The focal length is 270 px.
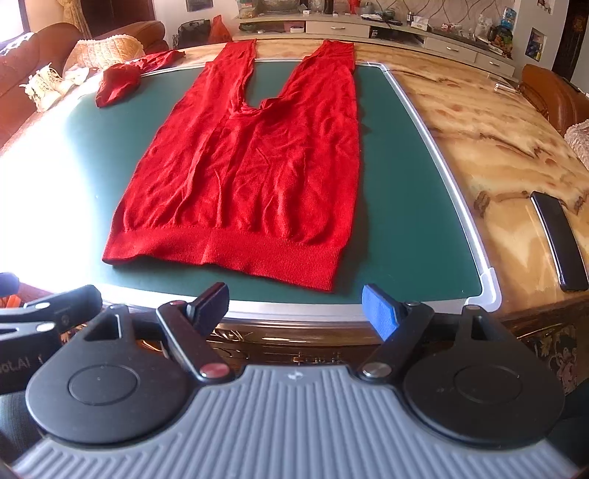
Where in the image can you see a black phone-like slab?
(558, 240)

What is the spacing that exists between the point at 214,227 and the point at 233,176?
0.075 m

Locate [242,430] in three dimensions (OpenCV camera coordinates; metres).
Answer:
(-0.010, 0.037, 0.039)

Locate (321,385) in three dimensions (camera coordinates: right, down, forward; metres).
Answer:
(0.005, 0.035, 0.053)

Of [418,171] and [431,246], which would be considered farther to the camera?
[418,171]

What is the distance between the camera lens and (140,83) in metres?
0.532

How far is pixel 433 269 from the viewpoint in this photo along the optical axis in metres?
0.234

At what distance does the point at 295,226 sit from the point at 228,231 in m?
0.063

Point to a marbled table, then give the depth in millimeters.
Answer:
(479, 122), 444 millimeters

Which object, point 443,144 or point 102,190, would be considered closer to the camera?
point 102,190

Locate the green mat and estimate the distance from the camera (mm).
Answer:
(401, 221), 268 mm

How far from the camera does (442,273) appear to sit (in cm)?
23.0

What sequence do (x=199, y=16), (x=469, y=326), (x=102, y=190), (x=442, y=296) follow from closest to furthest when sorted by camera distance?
1. (x=469, y=326)
2. (x=442, y=296)
3. (x=102, y=190)
4. (x=199, y=16)

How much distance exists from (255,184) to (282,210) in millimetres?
52

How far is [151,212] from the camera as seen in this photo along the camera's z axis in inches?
10.75

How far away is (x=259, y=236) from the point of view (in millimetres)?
248

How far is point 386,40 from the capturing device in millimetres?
1614

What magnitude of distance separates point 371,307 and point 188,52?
92.7cm

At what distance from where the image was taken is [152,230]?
25.0 centimetres

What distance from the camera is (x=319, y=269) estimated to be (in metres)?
0.226
